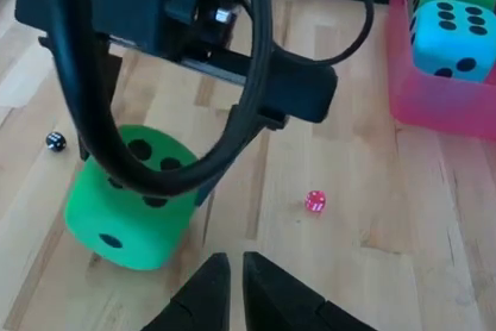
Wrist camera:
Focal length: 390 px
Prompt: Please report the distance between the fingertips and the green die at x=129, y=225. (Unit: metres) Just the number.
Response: 0.145

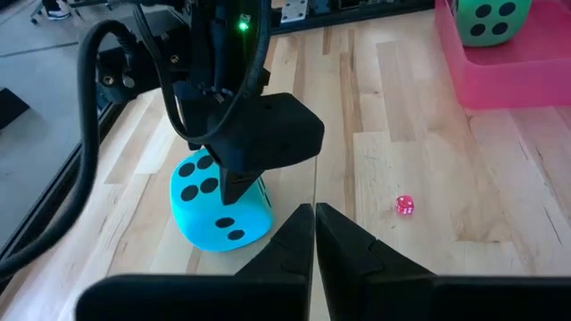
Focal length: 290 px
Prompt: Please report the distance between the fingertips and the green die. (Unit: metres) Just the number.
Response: 0.423

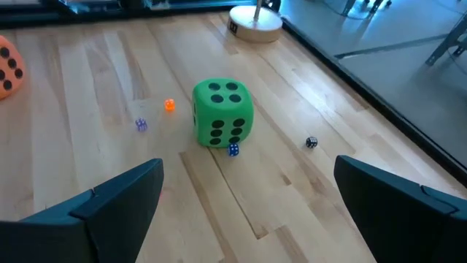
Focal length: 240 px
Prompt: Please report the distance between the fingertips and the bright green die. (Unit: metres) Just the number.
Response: 0.217

